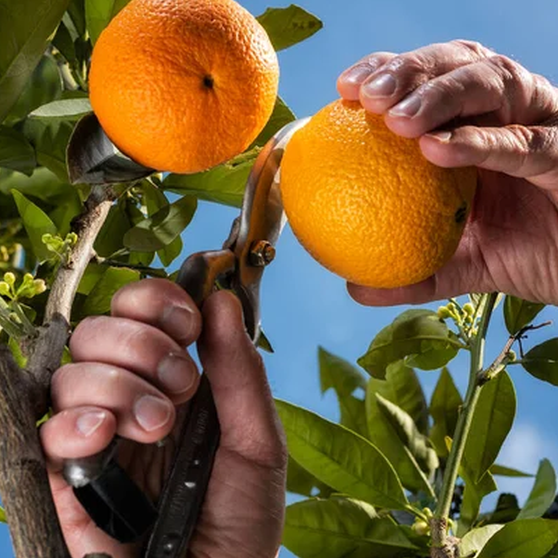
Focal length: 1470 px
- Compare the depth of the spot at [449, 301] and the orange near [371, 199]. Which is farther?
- The farther one is the spot at [449, 301].
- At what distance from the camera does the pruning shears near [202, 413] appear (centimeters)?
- That's 62.5 centimeters.
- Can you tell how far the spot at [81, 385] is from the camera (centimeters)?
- Roughly 55.4 centimeters.
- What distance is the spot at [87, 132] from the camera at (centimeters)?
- It's 63.5 centimeters away.
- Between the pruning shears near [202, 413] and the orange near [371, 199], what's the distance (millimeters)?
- Best guess: 126 millimeters.
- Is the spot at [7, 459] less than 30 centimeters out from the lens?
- no
